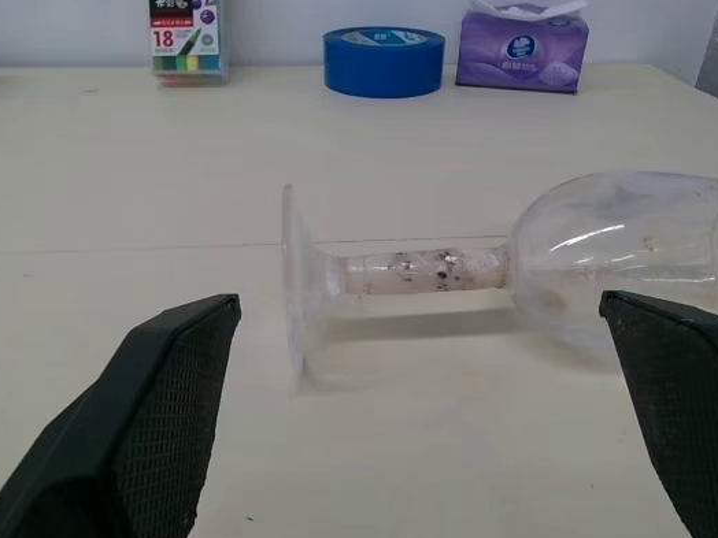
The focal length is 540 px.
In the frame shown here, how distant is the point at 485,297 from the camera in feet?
0.75

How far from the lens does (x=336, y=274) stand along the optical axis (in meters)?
0.22

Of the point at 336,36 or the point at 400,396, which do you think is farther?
the point at 336,36

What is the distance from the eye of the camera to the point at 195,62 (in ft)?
1.68

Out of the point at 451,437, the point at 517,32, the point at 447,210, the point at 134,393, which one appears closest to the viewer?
the point at 134,393

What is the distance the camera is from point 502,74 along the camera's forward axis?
0.53 meters

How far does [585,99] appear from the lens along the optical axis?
51.4 centimetres

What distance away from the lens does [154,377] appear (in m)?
0.07

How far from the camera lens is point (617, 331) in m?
0.10

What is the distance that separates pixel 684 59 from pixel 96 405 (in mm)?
777

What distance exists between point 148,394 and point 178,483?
0.01m

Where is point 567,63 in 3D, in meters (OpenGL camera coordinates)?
(0.202, 0.199, -0.510)

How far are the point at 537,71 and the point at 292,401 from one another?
0.46m

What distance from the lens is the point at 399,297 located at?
0.755 feet

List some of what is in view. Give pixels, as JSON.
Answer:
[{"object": "wine glass", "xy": [539, 263]}]

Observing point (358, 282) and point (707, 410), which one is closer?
point (707, 410)

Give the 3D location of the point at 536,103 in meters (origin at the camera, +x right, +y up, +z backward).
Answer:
(0.167, 0.156, -0.499)

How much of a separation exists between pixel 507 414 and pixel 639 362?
3.82 inches
